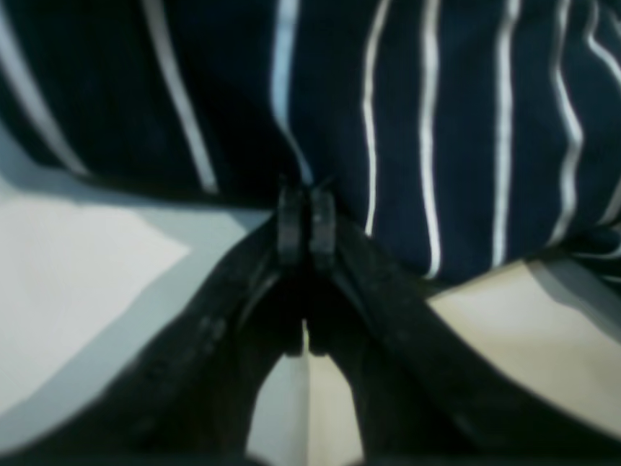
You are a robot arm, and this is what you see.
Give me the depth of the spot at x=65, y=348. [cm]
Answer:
Approx. 10.0 centimeters.
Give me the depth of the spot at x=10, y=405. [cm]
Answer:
Approx. 9.4 centimeters.
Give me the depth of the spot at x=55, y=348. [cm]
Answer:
Approx. 9.9 centimeters.
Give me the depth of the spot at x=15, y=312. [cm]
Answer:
Approx. 9.6 centimeters.
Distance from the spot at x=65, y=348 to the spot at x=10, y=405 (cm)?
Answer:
Approx. 1.7 centimeters.
